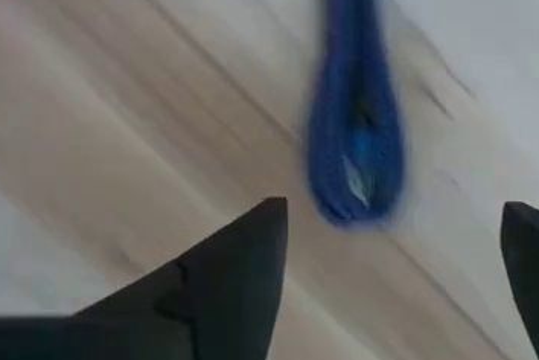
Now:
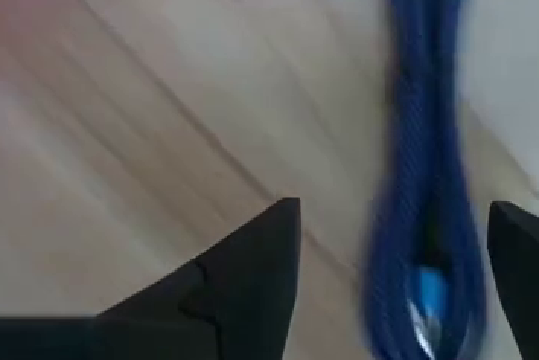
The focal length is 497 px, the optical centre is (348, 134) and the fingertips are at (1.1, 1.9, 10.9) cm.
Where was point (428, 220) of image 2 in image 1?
[356, 89]
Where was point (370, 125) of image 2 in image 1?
[307, 12]
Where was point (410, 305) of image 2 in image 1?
[345, 164]
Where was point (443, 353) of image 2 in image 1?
[375, 200]
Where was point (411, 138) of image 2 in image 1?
[339, 17]
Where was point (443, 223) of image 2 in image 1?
[369, 92]
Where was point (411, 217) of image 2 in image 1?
[341, 85]
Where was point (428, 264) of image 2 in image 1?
[358, 124]
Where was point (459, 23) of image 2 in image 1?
out of view
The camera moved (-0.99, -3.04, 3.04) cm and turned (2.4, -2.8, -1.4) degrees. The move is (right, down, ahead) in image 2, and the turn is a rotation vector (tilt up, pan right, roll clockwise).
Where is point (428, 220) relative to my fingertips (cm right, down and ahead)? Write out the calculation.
Match in image 1: (356, 89)
Lens distortion: small
Without the rotation = (356, 89) rotated by (-2.4, 2.8, 1.4) degrees = (381, 110)
Shift in y = 110 - 220 = -110 px
Pixels from centre = 110 - 134 = -24 px
Depth = (focal length * move down - pixels from centre * move ahead) / shift = (497 * (-3.04) - (-24) * 3.04) / (-110) = (-1510.88 - (-72.96)) / (-110) = -1437.92 / (-110) = 13.1 cm
Right of the camera = (x - centre x) * depth / focal length = (428 - 348) * 13.1 / 497 = 2.1 cm
Down from the camera = (y - centre y) * depth / focal length = (220 - 134) * 13.1 / 497 = 2.3 cm
Offset = (right, down, depth) - fingertips = (2.1, 2.3, 13.1) - (1.1, 1.9, 10.9) = (1.0, 0.4, 2.2) cm
Between the fingers? no
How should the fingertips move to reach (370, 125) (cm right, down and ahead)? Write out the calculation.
Match in image 1: (307, 12)
Lens distortion: small
Without the rotation = (307, 12) rotated by (-2.4, 2.8, 1.4) degrees = (334, 34)
Shift in y = 34 - 125 = -91 px
Pixels from centre = 34 - 134 = -100 px
Depth = (focal length * move down - pixels from centre * move ahead) / shift = (497 * (-3.04) - (-100) * 3.04) / (-91) = (-1510.88 - (-304)) / (-91) = -1206.88 / (-91) = 13.3 cm
Right of the camera = (x - centre x) * depth / focal length = (370 - 348) * 13.3 / 497 = 0.6 cm
Down from the camera = (y - centre y) * depth / focal length = (125 - 134) * 13.3 / 497 = -0.2 cm
Offset = (right, down, depth) - fingertips = (0.6, -0.2, 13.3) - (1.1, 1.9, 10.9) = (-0.5, -2.1, 2.4) cm
Between the fingers? no
